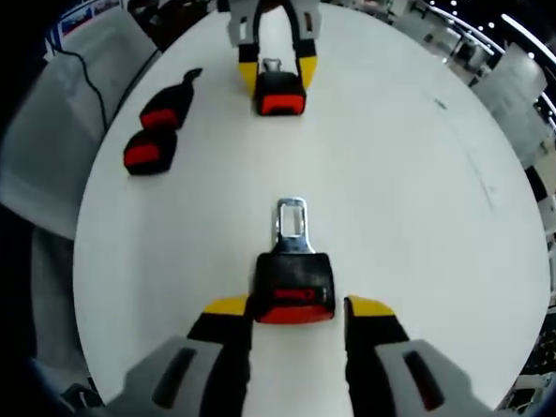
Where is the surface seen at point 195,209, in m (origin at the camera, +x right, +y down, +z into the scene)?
(-0.068, 0.001, 0.154)

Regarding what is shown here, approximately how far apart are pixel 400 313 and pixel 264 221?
139mm

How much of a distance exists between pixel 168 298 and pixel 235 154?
5.40 inches

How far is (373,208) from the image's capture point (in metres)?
0.16

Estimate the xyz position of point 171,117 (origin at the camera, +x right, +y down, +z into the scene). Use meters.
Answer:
(-0.110, -0.092, 0.166)

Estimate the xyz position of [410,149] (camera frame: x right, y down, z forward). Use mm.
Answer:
(163, -75, 200)

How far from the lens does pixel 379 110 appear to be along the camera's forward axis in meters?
0.23

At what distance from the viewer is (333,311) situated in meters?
0.11

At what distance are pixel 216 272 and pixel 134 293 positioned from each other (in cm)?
7.9

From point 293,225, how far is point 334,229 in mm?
34

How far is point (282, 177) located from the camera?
0.17 metres

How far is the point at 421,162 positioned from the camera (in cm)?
19.3

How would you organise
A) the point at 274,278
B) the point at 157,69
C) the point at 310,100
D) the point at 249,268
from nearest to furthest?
the point at 274,278 < the point at 249,268 < the point at 310,100 < the point at 157,69

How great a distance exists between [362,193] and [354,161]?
36 millimetres

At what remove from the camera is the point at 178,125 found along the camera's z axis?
0.18m

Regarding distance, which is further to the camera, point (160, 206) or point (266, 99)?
point (266, 99)

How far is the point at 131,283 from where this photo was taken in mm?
124

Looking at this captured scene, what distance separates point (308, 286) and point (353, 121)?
0.631 feet

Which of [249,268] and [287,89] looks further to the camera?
[287,89]

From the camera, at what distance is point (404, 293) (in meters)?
0.13

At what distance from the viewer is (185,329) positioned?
0.12 metres

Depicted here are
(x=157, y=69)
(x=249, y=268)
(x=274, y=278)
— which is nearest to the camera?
(x=274, y=278)

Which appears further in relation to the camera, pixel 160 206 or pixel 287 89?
pixel 287 89
